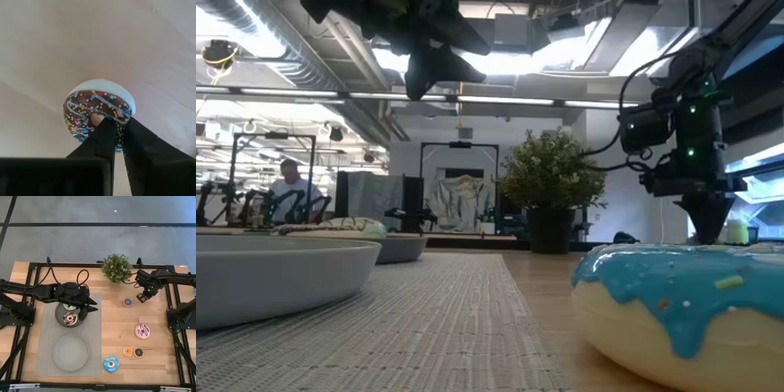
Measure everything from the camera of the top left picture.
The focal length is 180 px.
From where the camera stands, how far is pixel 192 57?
11.8 cm

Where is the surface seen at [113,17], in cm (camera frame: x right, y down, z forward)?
(0.9, -4.9, 10.6)

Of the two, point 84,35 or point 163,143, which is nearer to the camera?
point 163,143

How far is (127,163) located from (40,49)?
8.3 cm

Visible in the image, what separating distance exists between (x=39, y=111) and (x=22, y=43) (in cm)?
4.7

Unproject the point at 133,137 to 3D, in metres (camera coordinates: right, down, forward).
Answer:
(0.016, 0.018, 0.079)

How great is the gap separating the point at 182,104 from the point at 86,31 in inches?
3.44

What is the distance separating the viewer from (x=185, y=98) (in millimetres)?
129

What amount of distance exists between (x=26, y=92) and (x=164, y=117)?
10.2 centimetres

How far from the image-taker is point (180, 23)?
0.360 feet

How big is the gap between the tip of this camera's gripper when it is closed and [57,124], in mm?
47

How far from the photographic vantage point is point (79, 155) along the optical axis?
2.41 inches

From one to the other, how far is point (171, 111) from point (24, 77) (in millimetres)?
107

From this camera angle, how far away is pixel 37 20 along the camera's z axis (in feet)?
0.340

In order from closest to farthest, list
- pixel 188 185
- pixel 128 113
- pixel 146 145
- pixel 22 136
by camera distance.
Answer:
1. pixel 188 185
2. pixel 146 145
3. pixel 128 113
4. pixel 22 136

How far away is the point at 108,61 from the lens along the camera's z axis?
11.5cm

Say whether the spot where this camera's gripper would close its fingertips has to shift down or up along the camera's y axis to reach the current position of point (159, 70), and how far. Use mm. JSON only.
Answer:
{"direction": "up", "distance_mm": 37}

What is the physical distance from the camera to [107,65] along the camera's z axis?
116 mm

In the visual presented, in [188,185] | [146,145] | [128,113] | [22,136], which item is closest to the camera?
[188,185]

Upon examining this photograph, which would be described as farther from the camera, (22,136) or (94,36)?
(22,136)

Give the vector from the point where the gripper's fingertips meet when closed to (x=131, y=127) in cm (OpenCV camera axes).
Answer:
(0.4, -0.3, -2.1)

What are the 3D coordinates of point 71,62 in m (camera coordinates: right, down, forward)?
(-0.017, -0.023, 0.114)

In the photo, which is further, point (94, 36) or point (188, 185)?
point (94, 36)

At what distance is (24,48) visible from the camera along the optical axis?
10.9 centimetres

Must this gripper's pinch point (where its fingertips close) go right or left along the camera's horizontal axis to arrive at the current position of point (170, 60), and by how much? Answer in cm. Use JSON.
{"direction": "right", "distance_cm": 3.7}

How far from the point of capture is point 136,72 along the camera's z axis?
11.9 cm

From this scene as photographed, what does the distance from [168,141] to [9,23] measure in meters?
0.141
